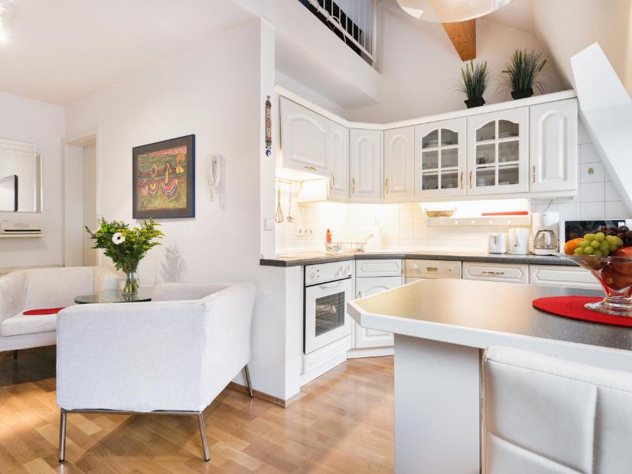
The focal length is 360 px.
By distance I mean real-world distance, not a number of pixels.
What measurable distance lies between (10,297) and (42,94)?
7.48ft

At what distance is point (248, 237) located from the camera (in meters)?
2.51

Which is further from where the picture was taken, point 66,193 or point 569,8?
point 66,193

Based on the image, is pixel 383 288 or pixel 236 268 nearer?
pixel 236 268

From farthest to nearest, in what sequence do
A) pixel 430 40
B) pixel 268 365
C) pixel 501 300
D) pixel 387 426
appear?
pixel 430 40 → pixel 268 365 → pixel 387 426 → pixel 501 300

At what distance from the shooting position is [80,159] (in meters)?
4.26

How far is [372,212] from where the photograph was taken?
12.8 ft

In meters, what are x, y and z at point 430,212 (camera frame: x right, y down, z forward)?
(1.15, -0.25, 3.53)

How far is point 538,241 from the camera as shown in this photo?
291 cm

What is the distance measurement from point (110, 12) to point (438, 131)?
2.71 meters

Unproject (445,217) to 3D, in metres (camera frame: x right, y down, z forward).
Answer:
(1.29, -0.19, 3.47)

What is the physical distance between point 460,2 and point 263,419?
2.29 m

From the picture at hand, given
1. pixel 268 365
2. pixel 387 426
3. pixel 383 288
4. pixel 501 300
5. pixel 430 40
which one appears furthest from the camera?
pixel 430 40

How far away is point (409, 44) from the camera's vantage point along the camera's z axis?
3.93 m

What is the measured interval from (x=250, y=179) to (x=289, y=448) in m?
1.66

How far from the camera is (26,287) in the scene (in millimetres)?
2958

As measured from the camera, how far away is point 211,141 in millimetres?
2719

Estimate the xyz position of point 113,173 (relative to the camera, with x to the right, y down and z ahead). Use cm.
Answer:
(-195, -61, 350)

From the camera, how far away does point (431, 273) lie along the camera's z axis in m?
3.03

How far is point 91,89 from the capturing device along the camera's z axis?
3.65 meters

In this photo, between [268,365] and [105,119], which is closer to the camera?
[268,365]

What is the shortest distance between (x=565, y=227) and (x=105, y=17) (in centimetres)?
378

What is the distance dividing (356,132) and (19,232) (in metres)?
3.58
